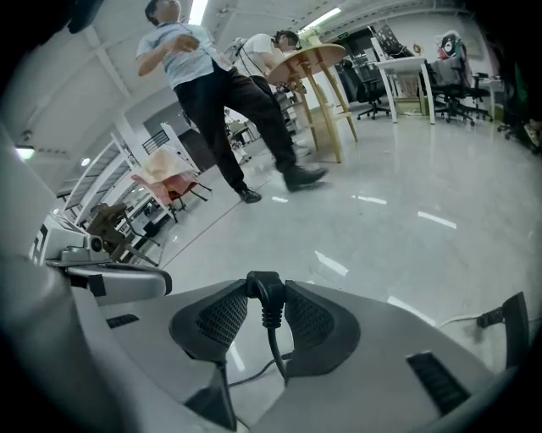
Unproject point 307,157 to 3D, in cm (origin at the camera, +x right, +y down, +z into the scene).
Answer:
(35.7, -54.9, 110.0)

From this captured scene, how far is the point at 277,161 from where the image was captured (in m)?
0.689

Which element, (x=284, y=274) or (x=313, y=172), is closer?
(x=284, y=274)

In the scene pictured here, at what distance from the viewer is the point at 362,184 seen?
0.504 meters

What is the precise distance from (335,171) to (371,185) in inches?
10.59

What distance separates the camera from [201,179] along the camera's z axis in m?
2.589

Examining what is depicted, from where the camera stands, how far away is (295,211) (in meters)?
0.591

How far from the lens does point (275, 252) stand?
1.509 ft

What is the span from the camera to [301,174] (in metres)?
0.666

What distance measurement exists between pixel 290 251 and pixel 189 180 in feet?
4.888

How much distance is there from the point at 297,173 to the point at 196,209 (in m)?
1.433

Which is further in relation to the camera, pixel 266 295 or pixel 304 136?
pixel 304 136

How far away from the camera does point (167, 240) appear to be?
1.212 metres

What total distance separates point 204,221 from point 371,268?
112.8 cm

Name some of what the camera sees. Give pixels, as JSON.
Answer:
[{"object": "person", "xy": [216, 93]}, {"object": "cable", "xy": [273, 348]}, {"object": "round wooden table", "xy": [312, 63]}]

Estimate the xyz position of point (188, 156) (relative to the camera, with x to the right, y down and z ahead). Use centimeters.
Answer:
(-268.2, -199.7, 362.1)

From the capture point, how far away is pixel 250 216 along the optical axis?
2.425ft

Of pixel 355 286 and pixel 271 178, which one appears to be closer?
pixel 355 286
